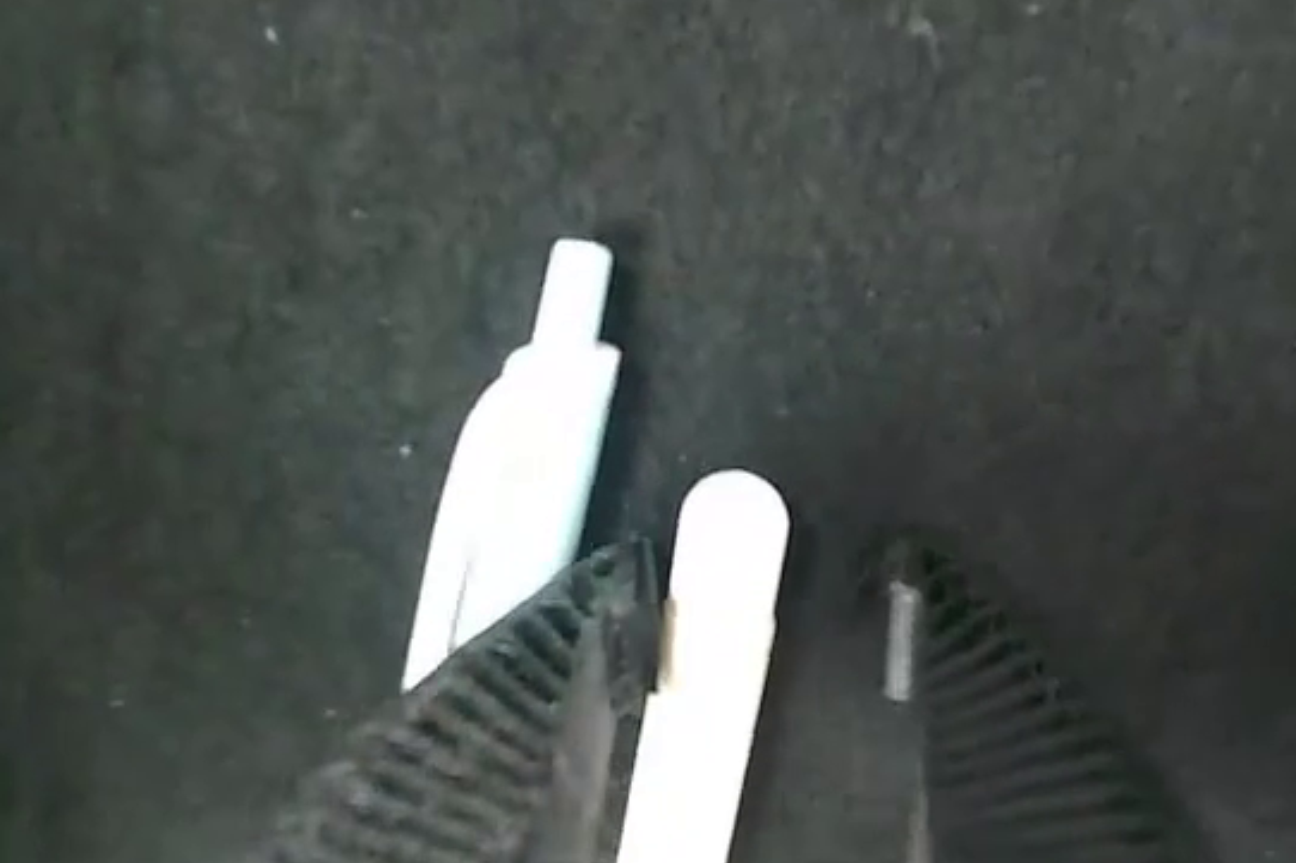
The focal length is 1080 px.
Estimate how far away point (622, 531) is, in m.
0.125
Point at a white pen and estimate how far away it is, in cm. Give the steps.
Location: (708, 696)
Edge pixels: (638, 740), (746, 761)
Size in pixels = √((746 − 638)² + (761 − 740)²) = 110 px
Actual size ≈ 1.3 cm
Distance = focal length × actual size ÷ size in pixels = 1080 × 1.3 ÷ 110 = 12.8 cm
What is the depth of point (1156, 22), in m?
0.107
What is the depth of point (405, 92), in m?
0.110
